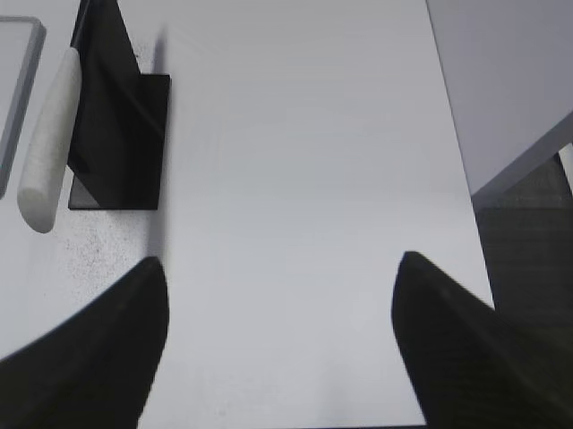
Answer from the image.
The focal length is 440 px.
Query: Say whether the black stand at <116, 149> is left of the gripper.
Result: Yes
Query: Along the tool's pointing axis, how far past the tip is the black stand at <116, 149> in cm?
Result: ~26.4 centimeters
